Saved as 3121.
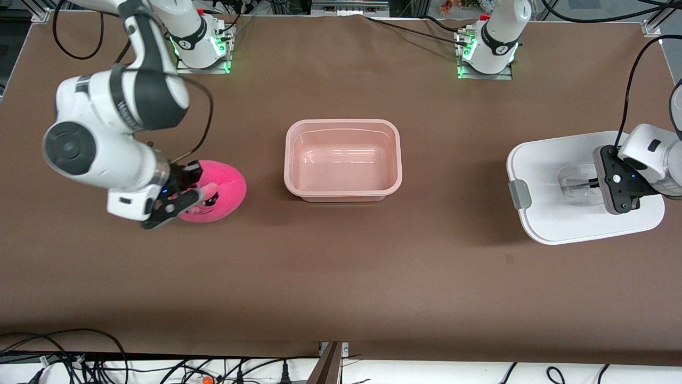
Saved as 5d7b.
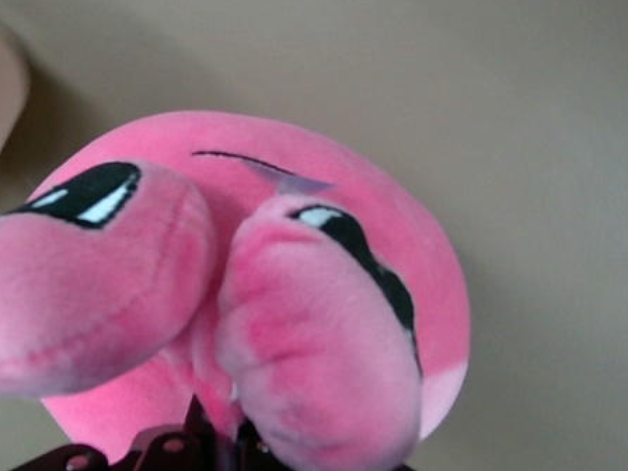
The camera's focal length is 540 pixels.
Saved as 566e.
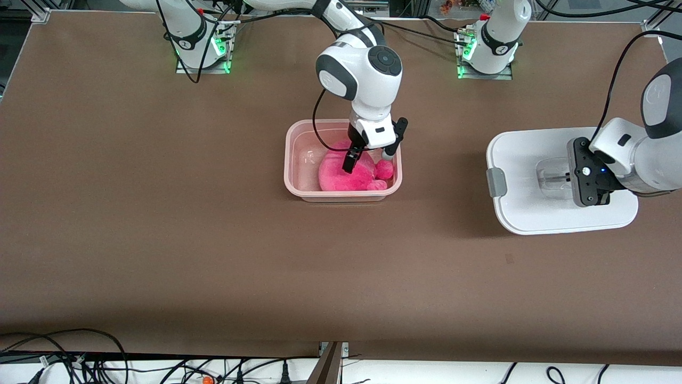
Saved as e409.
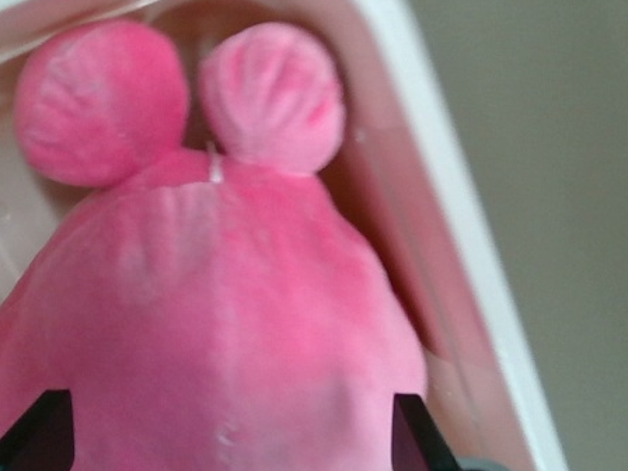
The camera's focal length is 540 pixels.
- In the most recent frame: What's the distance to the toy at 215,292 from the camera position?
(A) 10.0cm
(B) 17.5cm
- B
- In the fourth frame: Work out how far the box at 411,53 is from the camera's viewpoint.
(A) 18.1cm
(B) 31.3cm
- A
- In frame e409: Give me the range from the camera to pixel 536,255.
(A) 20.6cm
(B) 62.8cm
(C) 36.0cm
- C
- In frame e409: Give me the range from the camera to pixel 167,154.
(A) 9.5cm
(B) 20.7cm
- B
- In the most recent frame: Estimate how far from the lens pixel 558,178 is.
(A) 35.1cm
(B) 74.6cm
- A
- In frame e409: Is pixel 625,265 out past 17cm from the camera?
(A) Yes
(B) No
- A
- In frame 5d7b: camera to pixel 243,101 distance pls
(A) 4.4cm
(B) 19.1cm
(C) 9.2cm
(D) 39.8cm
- D
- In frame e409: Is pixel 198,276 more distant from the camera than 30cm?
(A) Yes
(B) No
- B
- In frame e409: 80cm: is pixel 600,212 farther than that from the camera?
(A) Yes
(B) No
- B
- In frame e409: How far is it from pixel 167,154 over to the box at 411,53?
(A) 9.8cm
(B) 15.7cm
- A
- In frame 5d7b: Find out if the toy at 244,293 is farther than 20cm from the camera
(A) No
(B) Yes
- A
